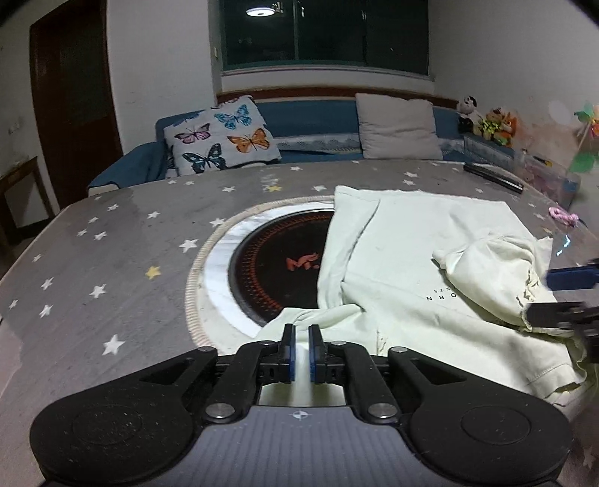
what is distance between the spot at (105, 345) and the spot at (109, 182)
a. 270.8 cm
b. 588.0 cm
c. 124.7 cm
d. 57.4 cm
c. 124.7 cm
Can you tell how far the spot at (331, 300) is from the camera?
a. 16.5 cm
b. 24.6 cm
b. 24.6 cm
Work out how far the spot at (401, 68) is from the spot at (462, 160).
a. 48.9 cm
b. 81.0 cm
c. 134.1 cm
c. 134.1 cm
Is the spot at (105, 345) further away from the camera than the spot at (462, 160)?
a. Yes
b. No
b. No
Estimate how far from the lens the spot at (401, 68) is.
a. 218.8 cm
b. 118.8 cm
a. 218.8 cm
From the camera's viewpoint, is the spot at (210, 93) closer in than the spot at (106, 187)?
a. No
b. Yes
a. No
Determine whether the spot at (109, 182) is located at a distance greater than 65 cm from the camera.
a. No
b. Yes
b. Yes
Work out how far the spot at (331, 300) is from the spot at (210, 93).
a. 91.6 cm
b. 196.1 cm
b. 196.1 cm
